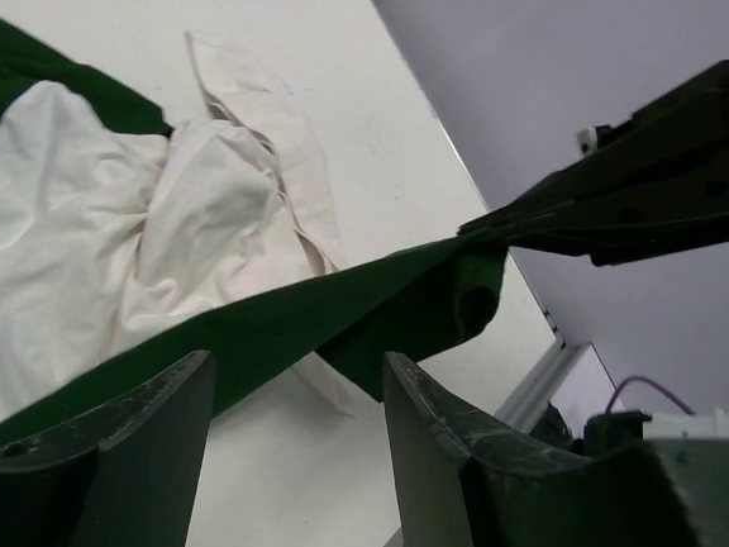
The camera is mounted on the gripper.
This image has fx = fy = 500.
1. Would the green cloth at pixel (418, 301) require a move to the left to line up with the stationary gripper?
yes
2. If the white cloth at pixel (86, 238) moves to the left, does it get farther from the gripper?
yes
